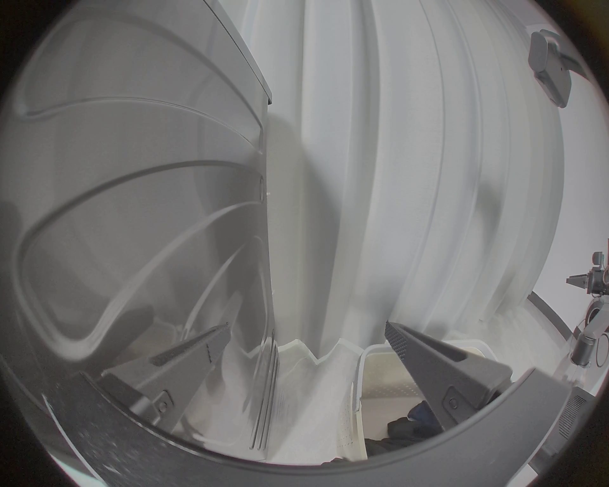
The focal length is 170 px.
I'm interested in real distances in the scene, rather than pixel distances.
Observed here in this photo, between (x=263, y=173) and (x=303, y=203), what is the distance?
0.181 meters

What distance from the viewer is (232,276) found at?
18.1 centimetres

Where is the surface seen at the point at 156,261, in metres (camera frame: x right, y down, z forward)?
(-0.084, 0.011, 0.075)

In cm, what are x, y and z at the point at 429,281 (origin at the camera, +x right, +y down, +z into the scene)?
(44.3, 13.6, 48.8)

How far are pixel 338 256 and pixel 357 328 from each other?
0.377m

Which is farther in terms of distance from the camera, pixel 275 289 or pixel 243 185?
pixel 275 289

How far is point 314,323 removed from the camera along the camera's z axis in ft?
1.808

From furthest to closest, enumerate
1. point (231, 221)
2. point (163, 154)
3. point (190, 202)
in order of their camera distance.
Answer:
point (231, 221), point (190, 202), point (163, 154)

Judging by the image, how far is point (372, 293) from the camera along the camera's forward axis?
1.728ft

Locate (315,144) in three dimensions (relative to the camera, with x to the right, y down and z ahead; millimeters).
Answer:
(28, -247, 377)

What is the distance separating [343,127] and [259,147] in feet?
0.673

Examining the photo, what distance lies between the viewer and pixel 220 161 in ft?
0.449

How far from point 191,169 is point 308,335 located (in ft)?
2.136

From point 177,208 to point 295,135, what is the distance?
38.5cm

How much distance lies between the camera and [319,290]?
49.4 centimetres

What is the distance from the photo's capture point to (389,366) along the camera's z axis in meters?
0.338

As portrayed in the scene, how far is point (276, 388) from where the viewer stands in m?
0.468

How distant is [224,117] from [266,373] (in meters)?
0.489

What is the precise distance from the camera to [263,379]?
30.5 centimetres

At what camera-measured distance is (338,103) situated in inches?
11.96

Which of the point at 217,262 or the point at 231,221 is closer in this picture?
the point at 217,262

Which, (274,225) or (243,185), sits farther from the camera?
(274,225)

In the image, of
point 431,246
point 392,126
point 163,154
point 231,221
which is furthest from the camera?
point 431,246
